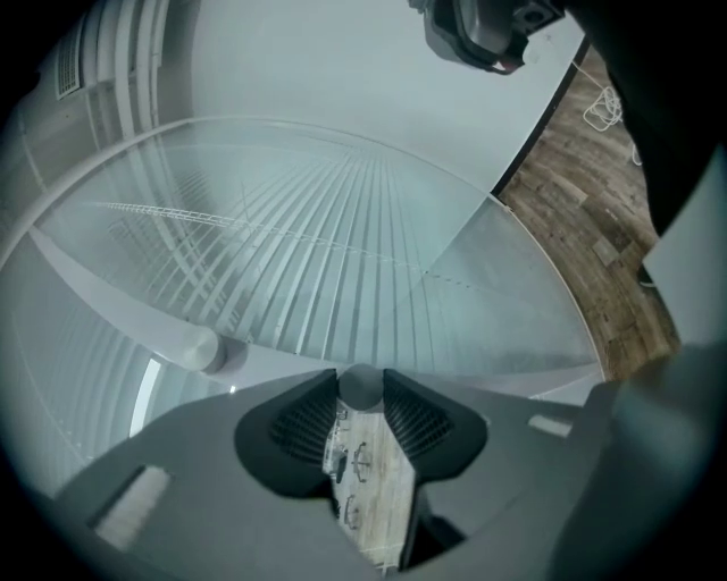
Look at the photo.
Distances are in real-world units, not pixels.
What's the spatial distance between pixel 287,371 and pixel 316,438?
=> 4.1 centimetres
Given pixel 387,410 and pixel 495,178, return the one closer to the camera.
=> pixel 387,410
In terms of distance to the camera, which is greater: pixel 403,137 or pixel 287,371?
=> pixel 403,137
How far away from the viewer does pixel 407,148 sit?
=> 67.8 centimetres
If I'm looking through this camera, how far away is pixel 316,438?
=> 7.4 centimetres
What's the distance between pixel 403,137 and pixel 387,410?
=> 98.2 centimetres
